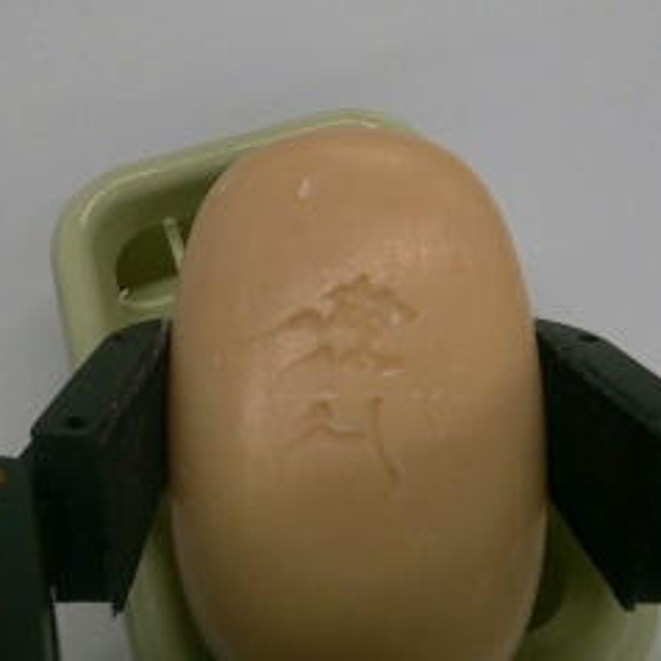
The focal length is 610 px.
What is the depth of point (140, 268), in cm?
14.2
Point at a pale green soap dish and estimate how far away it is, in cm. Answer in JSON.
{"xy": [126, 223], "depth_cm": 13.3}
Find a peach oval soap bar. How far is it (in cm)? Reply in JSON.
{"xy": [359, 420], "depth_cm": 7.6}
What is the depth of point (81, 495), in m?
0.07
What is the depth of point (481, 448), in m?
0.08
